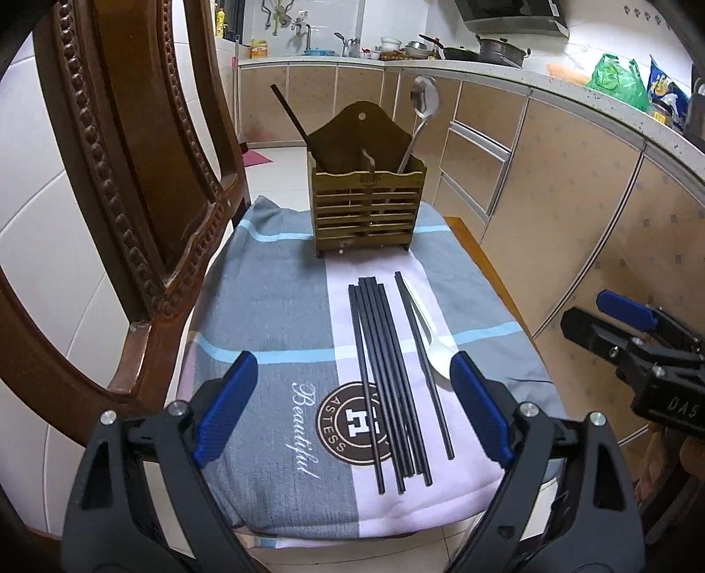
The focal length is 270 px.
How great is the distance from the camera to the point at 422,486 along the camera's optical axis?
0.171 m

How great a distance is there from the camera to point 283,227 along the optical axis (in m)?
0.429

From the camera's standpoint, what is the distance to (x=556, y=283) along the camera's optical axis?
1.852 feet

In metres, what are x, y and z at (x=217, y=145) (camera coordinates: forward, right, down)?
(0.326, -0.200, -0.198)

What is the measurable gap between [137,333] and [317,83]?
7.165 feet

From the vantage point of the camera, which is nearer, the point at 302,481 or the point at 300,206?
the point at 302,481

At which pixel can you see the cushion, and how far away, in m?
(281, 282), 0.341 m

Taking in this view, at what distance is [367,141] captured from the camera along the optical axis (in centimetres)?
32.7

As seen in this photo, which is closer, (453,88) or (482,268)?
(482,268)

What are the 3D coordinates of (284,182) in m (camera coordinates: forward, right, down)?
(1.530, -0.416, -0.593)

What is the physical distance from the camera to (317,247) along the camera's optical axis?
0.367 m

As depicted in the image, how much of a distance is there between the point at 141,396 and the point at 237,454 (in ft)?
0.321

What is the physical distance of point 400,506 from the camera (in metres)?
0.160

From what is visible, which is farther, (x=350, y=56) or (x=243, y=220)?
(x=350, y=56)

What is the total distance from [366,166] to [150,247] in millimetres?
260

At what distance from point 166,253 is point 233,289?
0.134 meters

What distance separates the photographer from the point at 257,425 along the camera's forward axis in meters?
0.206

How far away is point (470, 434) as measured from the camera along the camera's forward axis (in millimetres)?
201
